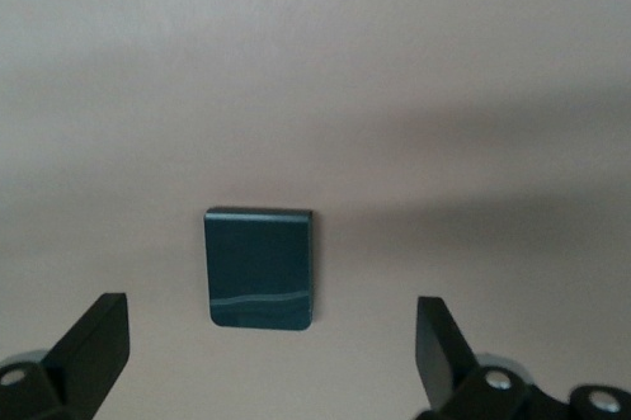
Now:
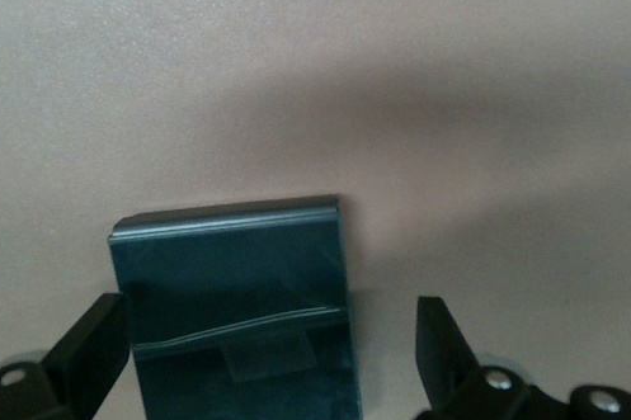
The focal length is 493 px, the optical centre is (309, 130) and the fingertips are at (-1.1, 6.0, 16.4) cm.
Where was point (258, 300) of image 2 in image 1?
[266, 277]
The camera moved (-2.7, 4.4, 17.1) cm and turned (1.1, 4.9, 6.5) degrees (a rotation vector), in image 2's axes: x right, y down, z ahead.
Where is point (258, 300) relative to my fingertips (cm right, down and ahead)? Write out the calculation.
Match in image 1: (266, 277)
Lens distortion: too large to triangulate
Depth ≈ 15.2 cm
Right of the camera = (x - centre x) × depth / focal length = (258 - 309) × 15.2 / 493 = -1.6 cm
Down from the camera = (y - centre y) × depth / focal length = (300 - 130) × 15.2 / 493 = 5.2 cm
From the fingertips = (right, down, depth) - fingertips = (-1.6, 5.2, 15.2) - (-1.1, 6.0, 16.4) = (-0.5, -0.8, -1.2) cm
Between the fingers? yes
